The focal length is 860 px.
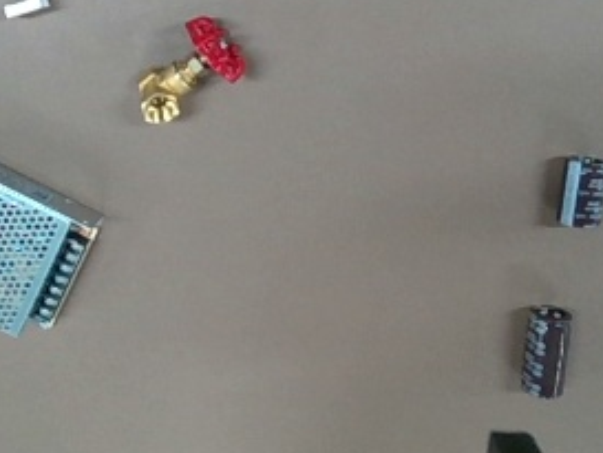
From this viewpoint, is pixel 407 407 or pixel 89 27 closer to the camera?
pixel 89 27

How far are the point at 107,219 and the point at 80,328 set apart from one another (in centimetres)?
8.8

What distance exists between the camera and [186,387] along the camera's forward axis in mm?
663

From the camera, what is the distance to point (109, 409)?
2.191 feet

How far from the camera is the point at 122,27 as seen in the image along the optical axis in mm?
589

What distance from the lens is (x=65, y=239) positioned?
60.2 cm

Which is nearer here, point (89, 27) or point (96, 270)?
point (89, 27)

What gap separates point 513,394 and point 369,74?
0.269 metres

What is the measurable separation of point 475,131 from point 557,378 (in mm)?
190

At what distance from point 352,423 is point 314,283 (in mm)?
116

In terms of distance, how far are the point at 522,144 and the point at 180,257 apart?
0.858 ft

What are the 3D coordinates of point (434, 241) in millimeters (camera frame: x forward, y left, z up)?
(633, -97, -10)

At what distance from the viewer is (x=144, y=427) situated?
672mm

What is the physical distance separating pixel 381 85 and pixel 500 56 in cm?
8.6

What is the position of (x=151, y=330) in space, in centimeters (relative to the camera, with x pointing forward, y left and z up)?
(65.0, 11.3, -7.7)

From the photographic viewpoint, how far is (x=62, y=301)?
0.631 meters

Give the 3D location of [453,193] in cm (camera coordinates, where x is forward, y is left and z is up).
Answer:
(62.3, -11.0, 2.5)

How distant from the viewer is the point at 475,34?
1.942ft

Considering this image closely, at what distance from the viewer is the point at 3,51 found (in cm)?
59.3

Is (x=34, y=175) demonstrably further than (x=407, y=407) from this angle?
No

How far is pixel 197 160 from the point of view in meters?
0.615
